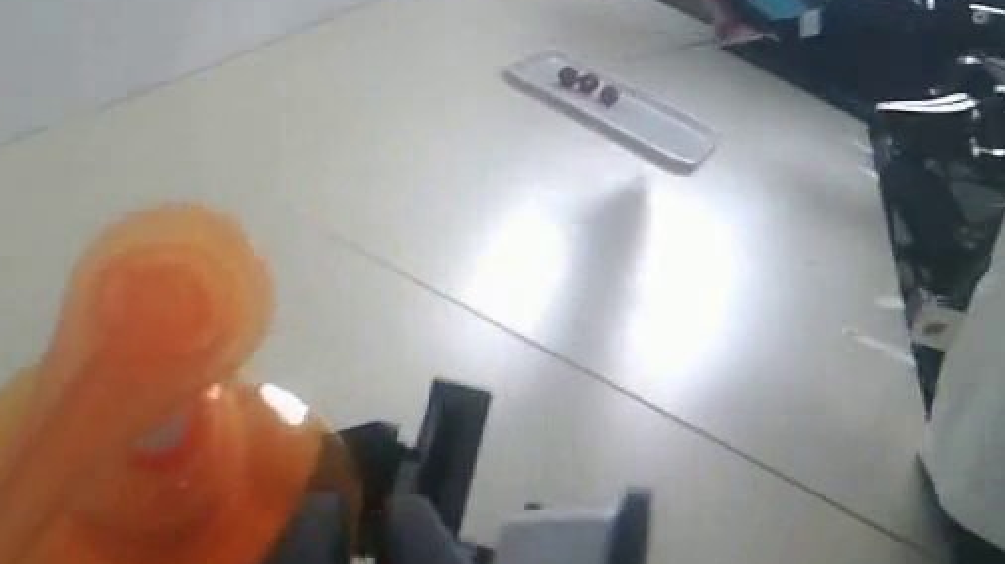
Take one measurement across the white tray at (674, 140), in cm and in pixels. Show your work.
Actual size ≈ 24.3 cm
Edge pixels: (525, 60), (705, 156)
Apparent size = √((705 − 525)² + (156 − 60)²) = 204 px
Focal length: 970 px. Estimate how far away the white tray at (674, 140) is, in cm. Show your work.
Distance from the camera = focal length × actual size ÷ apparent size = 970 × 24.3 ÷ 204 = 115.5 cm
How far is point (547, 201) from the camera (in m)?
0.866
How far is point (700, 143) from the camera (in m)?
1.133
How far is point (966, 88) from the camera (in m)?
0.888
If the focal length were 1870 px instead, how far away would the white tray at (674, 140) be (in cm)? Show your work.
Distance from the camera = focal length × actual size ÷ apparent size = 1870 × 24.3 ÷ 204 = 222.8 cm
